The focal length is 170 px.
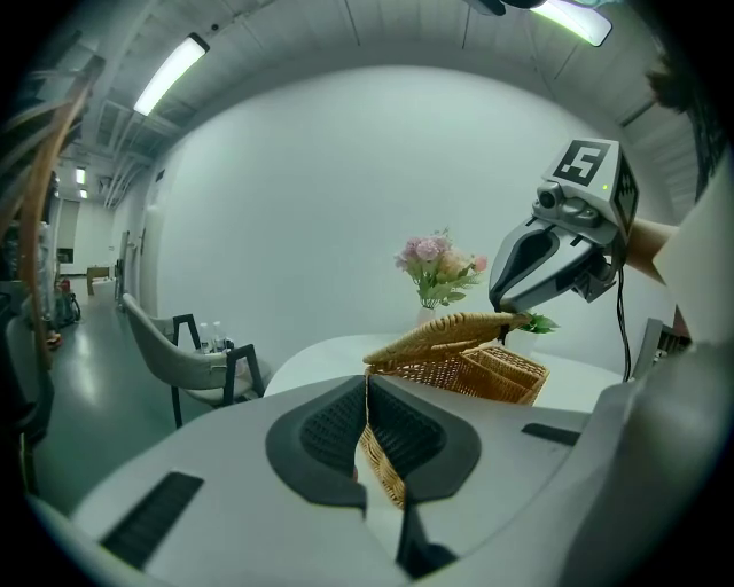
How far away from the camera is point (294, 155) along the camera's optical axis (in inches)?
30.17

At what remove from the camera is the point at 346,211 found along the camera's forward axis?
2.362 ft

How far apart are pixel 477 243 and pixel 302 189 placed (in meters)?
0.84

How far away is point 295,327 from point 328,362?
1.673ft

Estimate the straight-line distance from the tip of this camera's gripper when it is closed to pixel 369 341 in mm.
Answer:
399

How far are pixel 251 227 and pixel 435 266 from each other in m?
0.96

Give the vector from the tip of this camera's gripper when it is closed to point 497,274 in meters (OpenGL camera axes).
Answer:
(0.113, 0.069, -0.031)

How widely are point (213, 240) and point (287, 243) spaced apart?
64.8 centimetres

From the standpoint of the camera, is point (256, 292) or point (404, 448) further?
point (256, 292)

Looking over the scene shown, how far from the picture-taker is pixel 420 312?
0.45m

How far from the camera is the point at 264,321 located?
829mm

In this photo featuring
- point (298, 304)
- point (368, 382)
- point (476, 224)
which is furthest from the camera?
point (298, 304)

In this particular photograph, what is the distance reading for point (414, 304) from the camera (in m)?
0.68

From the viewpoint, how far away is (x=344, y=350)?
0.42m

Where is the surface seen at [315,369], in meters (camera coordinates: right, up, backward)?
(-0.103, -0.156, -0.322)

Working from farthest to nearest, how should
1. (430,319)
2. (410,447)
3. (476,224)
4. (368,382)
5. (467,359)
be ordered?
(476,224) > (430,319) > (467,359) > (368,382) > (410,447)

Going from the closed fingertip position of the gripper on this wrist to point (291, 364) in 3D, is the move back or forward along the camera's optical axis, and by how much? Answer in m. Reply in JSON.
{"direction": "forward", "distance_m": 0.208}

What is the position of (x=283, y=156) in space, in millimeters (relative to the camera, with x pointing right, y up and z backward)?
(-473, 762, -780)

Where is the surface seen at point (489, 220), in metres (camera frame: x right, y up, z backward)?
(0.504, 0.296, -0.611)

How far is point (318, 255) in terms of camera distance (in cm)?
75.3

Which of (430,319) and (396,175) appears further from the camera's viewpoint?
(396,175)

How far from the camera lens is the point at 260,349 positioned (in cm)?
84.5

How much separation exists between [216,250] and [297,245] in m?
0.66

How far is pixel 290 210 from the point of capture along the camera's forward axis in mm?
775

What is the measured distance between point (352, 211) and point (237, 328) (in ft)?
3.00

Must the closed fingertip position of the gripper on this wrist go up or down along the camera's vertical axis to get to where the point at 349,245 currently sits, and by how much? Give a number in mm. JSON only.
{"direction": "up", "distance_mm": 248}

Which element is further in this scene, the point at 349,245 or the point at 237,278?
the point at 237,278
